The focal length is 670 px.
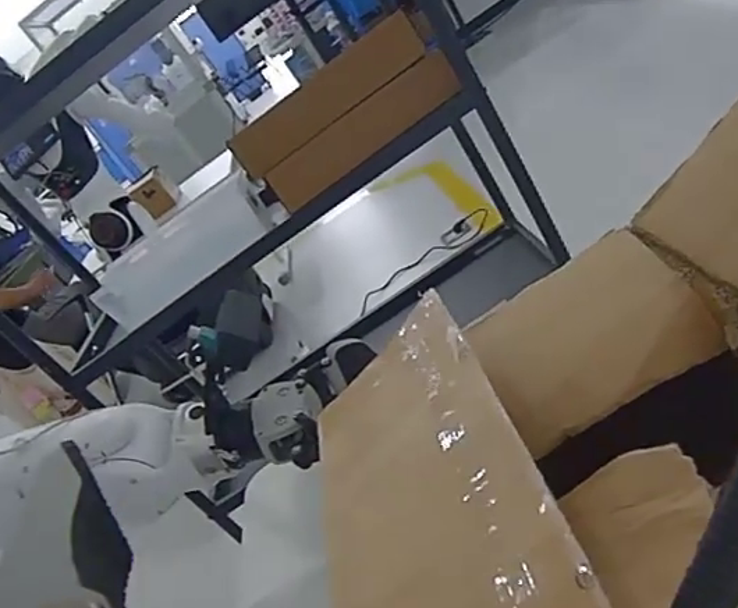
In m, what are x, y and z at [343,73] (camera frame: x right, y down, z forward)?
(-0.040, -0.314, 0.981)

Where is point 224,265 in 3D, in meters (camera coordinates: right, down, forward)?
(-0.218, -0.045, 1.037)

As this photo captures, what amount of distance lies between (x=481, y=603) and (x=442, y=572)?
2.5 cm

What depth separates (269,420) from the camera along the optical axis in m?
0.59

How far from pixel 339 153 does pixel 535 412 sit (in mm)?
715

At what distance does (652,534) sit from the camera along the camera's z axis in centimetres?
21.5

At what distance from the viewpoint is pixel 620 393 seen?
0.35 metres

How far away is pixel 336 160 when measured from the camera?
3.312ft

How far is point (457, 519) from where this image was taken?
0.903ft

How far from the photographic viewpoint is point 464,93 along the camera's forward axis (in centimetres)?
99.1

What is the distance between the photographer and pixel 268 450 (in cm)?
59.2

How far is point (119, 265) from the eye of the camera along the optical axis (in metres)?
1.09

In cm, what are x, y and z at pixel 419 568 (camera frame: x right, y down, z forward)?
(1.9, 11.2, 26.8)

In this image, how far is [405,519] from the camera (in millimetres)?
298

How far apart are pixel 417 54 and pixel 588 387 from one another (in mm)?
737
